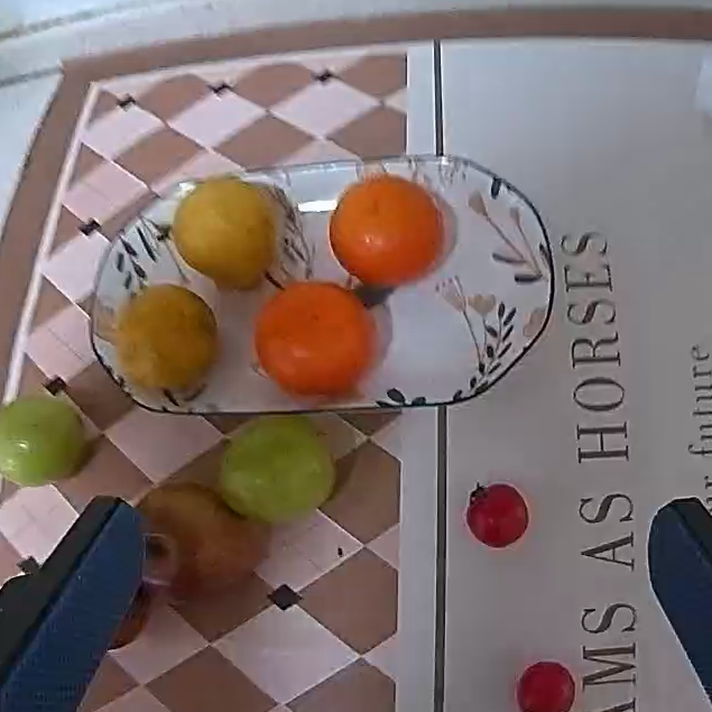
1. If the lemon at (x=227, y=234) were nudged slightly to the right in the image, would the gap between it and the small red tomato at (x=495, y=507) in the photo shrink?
Yes
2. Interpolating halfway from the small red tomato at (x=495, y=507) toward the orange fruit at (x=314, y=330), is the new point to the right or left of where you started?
Left
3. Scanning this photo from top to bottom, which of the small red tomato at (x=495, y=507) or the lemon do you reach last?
The small red tomato
